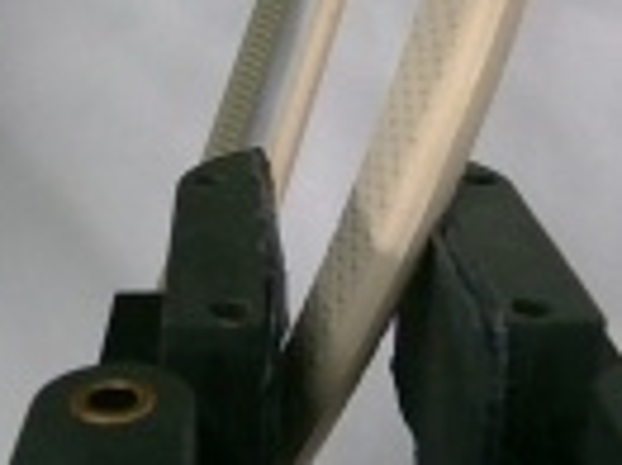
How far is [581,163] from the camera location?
172 millimetres

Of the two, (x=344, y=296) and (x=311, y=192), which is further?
(x=311, y=192)

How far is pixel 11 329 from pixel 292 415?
0.439 ft

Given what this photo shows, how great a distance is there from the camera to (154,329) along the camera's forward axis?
0.298 ft

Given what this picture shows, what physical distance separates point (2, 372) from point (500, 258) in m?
0.149

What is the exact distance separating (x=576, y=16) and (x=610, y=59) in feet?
0.039

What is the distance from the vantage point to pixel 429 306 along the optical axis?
90 mm

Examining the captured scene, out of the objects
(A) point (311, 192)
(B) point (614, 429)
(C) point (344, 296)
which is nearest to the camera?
(B) point (614, 429)

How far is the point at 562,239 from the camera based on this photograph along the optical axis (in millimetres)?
167

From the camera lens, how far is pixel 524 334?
0.075 meters

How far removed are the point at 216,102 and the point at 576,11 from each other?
7.6 centimetres

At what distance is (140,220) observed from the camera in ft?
0.694

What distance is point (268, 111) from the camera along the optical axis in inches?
8.27

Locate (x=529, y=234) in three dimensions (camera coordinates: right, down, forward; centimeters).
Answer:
(1.8, 0.0, 8.8)

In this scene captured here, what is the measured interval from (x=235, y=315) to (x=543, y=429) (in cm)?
2.5

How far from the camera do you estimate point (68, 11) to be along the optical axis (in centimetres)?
25.9

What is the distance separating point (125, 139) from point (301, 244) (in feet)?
0.185

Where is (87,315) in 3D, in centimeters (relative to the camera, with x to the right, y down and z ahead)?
(-4.5, 1.6, 20.5)

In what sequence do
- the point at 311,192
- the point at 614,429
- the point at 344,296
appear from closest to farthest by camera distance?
the point at 614,429
the point at 344,296
the point at 311,192

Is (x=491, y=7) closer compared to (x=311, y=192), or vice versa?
(x=491, y=7)

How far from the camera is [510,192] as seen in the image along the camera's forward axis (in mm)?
96

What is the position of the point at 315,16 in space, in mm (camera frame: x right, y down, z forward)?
(1, -46, 217)
